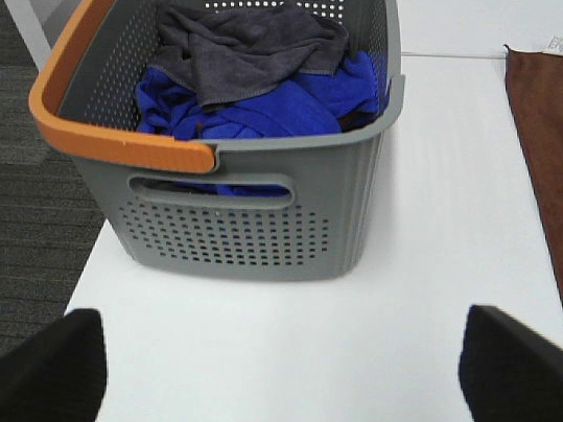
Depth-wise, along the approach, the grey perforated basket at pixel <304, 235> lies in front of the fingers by 10.9 inches.
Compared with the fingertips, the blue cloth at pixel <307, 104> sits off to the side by 1.2 inches right.
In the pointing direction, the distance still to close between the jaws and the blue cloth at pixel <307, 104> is 17.1 inches.
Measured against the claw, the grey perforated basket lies right.
